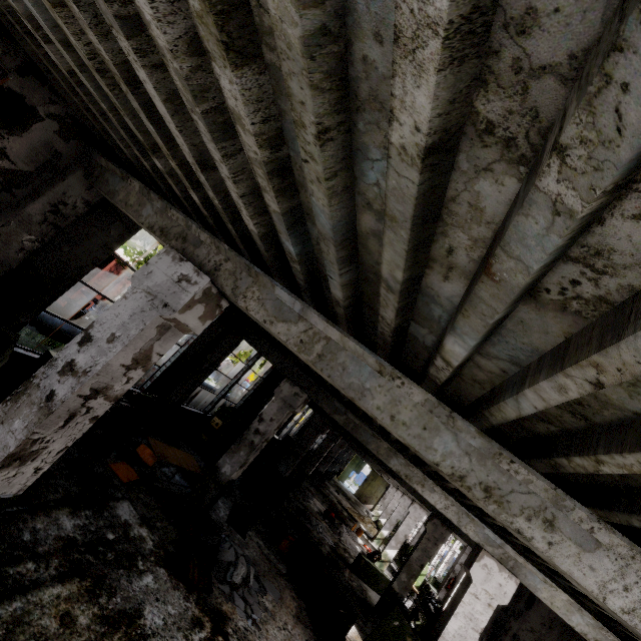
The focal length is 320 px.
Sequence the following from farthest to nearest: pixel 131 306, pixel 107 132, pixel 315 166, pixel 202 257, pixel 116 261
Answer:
pixel 116 261
pixel 107 132
pixel 202 257
pixel 131 306
pixel 315 166

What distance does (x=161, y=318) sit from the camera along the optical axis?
11.3 ft

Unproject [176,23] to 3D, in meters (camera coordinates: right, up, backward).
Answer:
(-0.74, 1.53, -1.66)

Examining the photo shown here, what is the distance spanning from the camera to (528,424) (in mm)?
2576

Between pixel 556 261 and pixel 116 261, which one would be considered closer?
pixel 556 261

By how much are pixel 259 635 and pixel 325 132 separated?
26.9 ft

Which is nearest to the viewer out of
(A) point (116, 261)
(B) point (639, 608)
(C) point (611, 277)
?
(C) point (611, 277)

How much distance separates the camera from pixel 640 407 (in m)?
1.58

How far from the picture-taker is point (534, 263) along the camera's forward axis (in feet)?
3.82

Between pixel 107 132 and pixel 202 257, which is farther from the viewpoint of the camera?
pixel 107 132

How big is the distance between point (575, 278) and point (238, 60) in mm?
1763

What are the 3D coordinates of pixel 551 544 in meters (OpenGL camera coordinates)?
(1.60, -1.55, -2.22)

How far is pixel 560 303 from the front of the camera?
4.72ft

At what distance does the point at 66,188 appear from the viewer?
15.4 ft

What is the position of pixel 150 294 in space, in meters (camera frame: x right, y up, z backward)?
(-1.85, 0.28, -3.49)

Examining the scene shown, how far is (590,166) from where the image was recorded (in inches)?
32.3

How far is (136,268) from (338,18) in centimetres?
1372

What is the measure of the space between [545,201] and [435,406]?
1931 mm

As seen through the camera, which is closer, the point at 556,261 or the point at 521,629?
the point at 556,261

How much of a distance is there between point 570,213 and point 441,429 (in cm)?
202

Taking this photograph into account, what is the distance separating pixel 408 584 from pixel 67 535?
456 inches

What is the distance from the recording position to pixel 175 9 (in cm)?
162

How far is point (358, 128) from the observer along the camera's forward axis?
1.47 m
